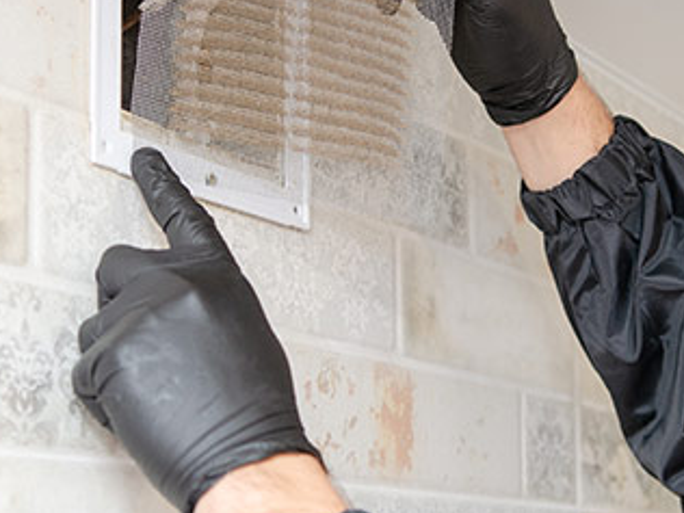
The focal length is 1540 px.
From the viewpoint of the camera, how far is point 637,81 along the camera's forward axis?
6.22 ft

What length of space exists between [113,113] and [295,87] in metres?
0.17

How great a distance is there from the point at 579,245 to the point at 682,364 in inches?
5.4

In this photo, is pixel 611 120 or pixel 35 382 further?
pixel 611 120

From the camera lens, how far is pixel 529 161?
136cm

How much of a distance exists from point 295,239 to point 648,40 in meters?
0.64

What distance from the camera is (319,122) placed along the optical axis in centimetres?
125

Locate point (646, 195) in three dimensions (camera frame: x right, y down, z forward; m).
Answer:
(0.26, -0.05, 1.33)

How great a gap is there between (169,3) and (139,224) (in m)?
0.17

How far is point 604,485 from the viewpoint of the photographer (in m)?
1.81

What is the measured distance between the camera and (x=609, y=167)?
132 cm

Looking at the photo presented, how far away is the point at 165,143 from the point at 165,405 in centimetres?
26

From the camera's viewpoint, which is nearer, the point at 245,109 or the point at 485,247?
the point at 245,109

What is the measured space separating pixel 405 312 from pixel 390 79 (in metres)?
0.24

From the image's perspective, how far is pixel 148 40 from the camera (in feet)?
3.78

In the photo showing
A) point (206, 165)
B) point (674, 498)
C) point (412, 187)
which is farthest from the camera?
point (674, 498)

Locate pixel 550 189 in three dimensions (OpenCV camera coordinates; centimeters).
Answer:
(18, -6, 134)

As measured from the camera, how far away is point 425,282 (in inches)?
58.5

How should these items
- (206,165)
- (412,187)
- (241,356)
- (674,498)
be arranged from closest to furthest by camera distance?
(241,356)
(206,165)
(412,187)
(674,498)

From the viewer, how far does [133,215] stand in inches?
45.1

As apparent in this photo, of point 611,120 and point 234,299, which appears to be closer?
point 234,299

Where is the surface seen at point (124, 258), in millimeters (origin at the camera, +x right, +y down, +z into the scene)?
(-150, 1, 1070)

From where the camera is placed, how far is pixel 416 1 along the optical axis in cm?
128
